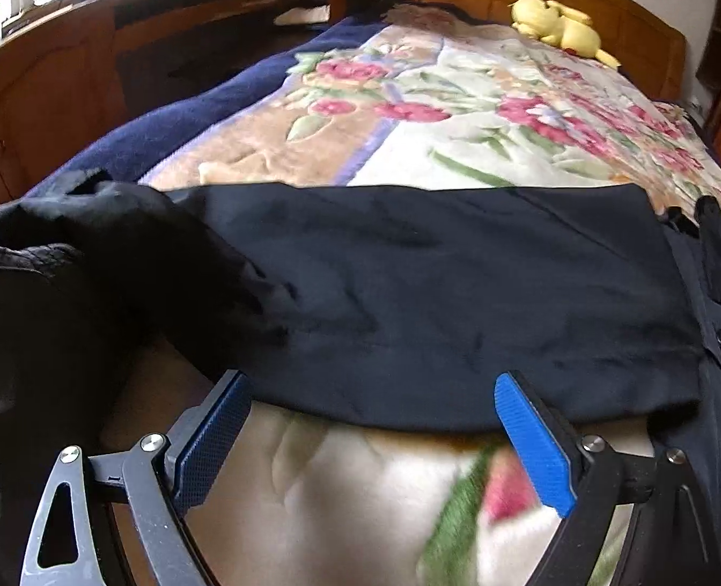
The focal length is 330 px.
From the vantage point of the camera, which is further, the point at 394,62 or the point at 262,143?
the point at 394,62

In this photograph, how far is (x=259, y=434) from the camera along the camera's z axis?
99 mm

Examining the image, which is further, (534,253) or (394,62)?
(394,62)

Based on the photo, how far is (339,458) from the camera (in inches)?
3.77

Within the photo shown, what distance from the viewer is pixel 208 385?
0.108 metres

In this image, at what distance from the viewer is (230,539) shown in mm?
75

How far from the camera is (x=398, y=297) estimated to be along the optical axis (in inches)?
5.27

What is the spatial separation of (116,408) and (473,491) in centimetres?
13.0

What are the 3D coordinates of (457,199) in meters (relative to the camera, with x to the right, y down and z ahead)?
(0.053, -0.052, 0.172)

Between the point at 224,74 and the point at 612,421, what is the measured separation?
956 millimetres

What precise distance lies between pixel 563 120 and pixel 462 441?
43.3 cm

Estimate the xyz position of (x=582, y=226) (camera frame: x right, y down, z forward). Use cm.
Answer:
(13.5, -4.0, 16.7)

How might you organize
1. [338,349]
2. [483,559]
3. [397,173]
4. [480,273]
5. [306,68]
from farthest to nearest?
[306,68]
[397,173]
[480,273]
[338,349]
[483,559]

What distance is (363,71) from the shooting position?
14.61 inches

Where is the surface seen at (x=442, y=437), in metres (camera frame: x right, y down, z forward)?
(0.027, 0.048, 0.101)

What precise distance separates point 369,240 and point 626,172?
0.334m

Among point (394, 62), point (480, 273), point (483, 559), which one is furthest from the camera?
point (394, 62)

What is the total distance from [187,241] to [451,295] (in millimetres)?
110

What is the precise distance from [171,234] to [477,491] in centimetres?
14.1

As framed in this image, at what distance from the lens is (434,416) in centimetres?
10.3

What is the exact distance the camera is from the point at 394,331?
124mm

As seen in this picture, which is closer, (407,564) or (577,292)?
(407,564)

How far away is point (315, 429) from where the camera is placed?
101 millimetres
